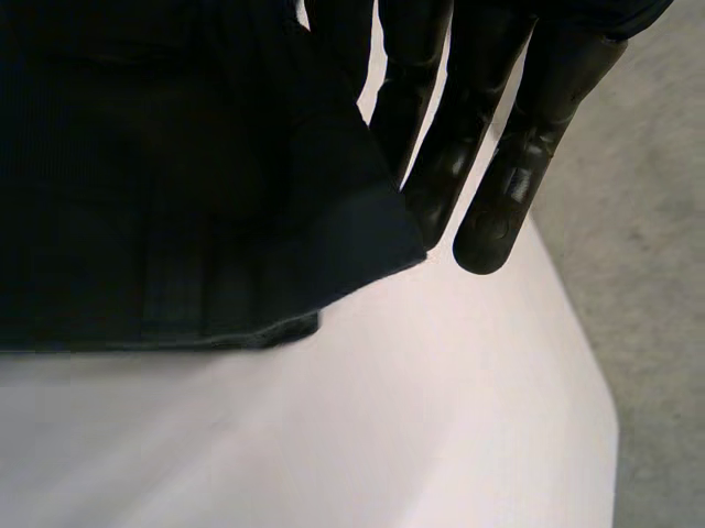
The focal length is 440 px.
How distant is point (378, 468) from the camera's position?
25.1 cm

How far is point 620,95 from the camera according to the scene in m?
0.513

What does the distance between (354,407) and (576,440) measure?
35.8 centimetres

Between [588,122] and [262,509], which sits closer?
[262,509]

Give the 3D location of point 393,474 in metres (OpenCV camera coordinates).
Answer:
(0.027, 0.129, 0.259)

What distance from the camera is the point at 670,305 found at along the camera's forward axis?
21.64 inches

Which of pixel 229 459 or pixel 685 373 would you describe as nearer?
pixel 229 459

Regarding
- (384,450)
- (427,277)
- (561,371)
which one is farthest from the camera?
(561,371)

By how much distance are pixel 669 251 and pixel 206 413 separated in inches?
22.84

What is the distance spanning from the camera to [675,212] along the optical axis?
1.700 feet

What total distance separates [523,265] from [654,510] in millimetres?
452

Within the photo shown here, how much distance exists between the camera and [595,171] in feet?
1.807

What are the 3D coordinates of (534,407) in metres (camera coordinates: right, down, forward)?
(0.184, 0.146, 0.426)

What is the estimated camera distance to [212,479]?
179mm

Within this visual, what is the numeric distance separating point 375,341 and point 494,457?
0.156 m

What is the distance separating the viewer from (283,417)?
0.215m

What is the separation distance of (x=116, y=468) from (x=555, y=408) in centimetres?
44.2

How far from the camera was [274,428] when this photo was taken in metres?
0.209

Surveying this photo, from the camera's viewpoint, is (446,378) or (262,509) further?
(446,378)

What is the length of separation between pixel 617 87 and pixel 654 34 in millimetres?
60

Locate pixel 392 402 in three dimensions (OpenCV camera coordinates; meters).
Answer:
(0.028, 0.092, 0.280)

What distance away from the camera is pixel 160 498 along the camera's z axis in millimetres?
162

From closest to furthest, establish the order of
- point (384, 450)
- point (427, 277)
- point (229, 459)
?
point (229, 459)
point (384, 450)
point (427, 277)
